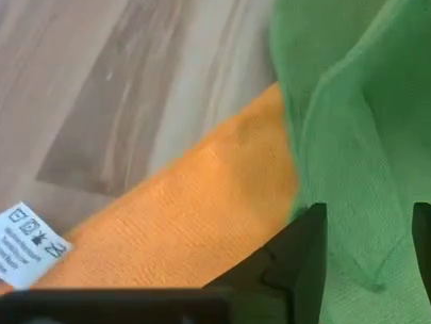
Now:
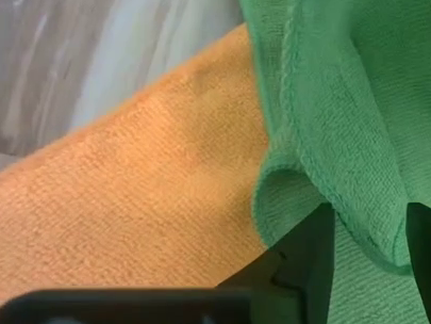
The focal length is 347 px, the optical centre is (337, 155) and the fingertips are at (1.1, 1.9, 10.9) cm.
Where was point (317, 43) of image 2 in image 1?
[334, 100]
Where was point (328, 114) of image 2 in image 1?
[339, 161]
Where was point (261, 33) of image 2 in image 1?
[291, 91]
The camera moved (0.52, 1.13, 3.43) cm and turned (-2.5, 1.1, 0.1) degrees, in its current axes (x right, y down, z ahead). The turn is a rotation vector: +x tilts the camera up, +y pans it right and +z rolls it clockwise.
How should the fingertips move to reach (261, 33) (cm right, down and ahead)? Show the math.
In image 1: (291, 91)
Lens distortion: small
With the camera's turn undone = (291, 91) rotated by (2.5, -1.1, -0.1) degrees = (284, 75)
Shift in y = 75 - 33 = 42 px
Pixels from centre = 75 - 155 = -80 px
Depth = (focal length · move down - pixels from centre · move ahead) / shift = (347 · 1.13 - (-80) · 3.43) / 42 = (392.11 - (-274.4)) / 42 = 666.51 / 42 = 15.9 cm
Right of the camera = (x - centre x) · depth / focal length = (261 - 337) · 15.9 / 347 = -3.5 cm
Down from the camera = (y - centre y) · depth / focal length = (33 - 155) · 15.9 / 347 = -5.6 cm
Offset = (right, down, depth) - fingertips = (-3.5, -5.6, 15.9) - (1.1, 1.9, 10.9) = (-4.6, -7.5, 5.0) cm
Is that point where the fingertips would close? no
